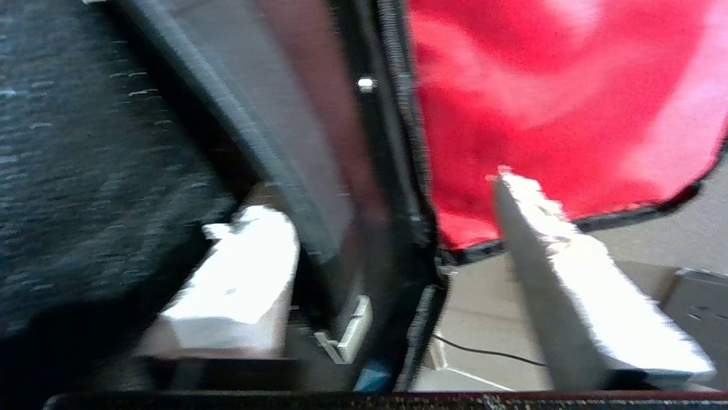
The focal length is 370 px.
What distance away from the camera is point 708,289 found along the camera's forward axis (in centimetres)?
30.9

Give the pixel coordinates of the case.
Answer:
[86,143]

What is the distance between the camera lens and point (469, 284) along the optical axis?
503 millimetres
